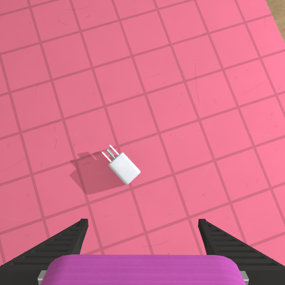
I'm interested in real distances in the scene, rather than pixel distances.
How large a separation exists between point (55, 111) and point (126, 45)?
13.8 cm

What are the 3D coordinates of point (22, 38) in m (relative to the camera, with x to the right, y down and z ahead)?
(-0.170, -0.147, 0.332)

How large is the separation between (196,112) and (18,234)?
0.921ft

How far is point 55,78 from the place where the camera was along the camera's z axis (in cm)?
32.5

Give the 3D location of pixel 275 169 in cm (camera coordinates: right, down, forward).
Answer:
(18.0, 3.7, 31.5)

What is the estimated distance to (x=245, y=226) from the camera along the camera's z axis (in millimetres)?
303

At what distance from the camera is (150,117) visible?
32.0 cm

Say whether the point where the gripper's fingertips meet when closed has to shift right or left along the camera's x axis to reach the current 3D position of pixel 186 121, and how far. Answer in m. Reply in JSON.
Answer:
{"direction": "right", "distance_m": 0.060}

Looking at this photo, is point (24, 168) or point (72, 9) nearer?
point (24, 168)

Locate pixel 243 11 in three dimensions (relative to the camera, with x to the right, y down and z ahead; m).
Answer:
(0.152, -0.196, 0.349)

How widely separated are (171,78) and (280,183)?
206 millimetres

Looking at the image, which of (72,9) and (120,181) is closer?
(120,181)

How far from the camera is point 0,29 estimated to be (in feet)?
1.092

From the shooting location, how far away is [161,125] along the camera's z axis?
0.319 meters

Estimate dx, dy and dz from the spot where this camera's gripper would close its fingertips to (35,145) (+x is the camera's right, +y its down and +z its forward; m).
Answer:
(-0.142, -0.057, 0.132)

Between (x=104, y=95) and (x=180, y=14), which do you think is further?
(x=180, y=14)

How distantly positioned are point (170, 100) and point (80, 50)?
0.479 ft

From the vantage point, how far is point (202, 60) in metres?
0.335

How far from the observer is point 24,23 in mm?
335

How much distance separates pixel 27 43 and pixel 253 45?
0.325 m

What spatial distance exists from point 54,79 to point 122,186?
17.6cm

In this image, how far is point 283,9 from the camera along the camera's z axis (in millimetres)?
1222

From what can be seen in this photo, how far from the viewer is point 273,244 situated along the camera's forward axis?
301 millimetres

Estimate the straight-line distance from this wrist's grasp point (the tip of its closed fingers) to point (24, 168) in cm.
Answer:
20.3
